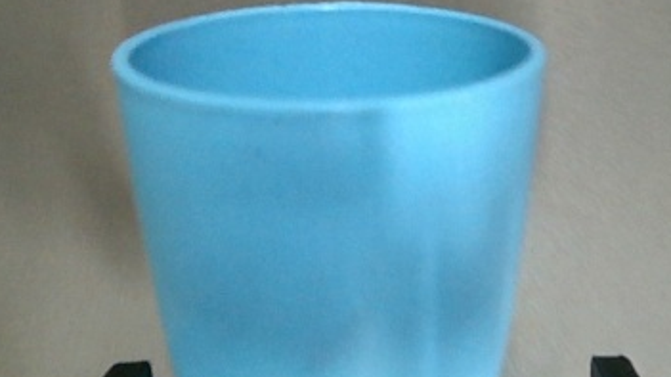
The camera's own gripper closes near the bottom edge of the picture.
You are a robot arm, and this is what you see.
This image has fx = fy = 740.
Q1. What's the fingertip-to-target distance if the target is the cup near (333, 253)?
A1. 5.6 centimeters from the fingertips.

